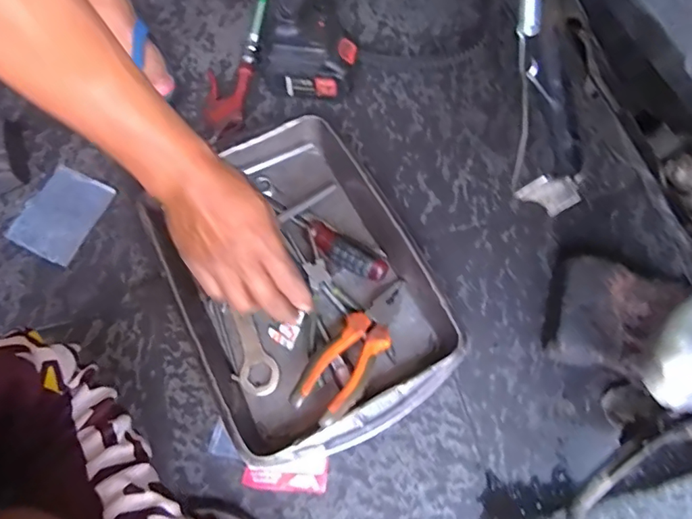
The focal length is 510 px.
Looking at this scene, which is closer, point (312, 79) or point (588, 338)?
point (588, 338)

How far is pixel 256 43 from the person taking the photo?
0.70 metres

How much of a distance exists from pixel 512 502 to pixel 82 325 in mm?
483

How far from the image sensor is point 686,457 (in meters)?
0.48

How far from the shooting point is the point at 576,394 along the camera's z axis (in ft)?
1.69

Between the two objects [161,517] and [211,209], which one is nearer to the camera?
[161,517]

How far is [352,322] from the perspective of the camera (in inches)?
20.18

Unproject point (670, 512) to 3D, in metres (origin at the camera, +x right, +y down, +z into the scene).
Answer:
(0.298, 0.233, 0.469)

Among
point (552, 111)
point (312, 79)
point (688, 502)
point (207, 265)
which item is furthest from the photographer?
point (312, 79)

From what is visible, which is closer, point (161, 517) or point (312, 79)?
point (161, 517)

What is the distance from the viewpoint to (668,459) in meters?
0.49

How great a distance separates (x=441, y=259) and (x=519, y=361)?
0.450 ft

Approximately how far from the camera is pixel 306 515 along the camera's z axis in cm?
48.4

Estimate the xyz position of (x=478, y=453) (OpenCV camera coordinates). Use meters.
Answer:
(0.129, 0.189, 0.498)

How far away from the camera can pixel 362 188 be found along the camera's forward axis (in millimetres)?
615

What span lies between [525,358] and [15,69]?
1.636 feet

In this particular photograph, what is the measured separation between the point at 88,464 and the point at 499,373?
38.7 centimetres

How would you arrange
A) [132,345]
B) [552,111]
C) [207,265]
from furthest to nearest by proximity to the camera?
[132,345] → [207,265] → [552,111]

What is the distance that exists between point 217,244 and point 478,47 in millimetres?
477

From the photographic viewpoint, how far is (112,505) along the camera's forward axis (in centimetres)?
27.0

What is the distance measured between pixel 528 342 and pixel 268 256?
295mm

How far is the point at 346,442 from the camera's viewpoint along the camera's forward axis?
1.537 feet

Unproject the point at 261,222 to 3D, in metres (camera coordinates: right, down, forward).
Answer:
(-0.069, -0.030, 0.416)
